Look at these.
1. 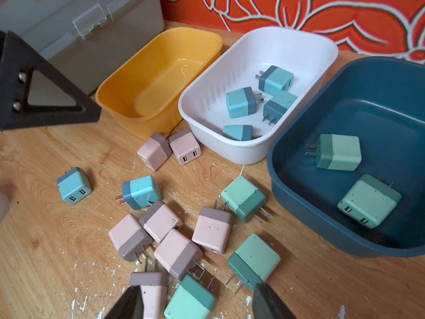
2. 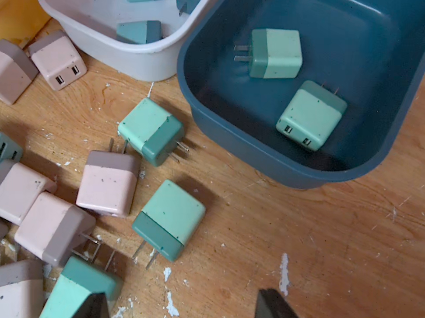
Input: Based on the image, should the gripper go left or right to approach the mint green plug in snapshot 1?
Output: Right.
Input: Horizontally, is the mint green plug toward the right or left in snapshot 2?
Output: Right.
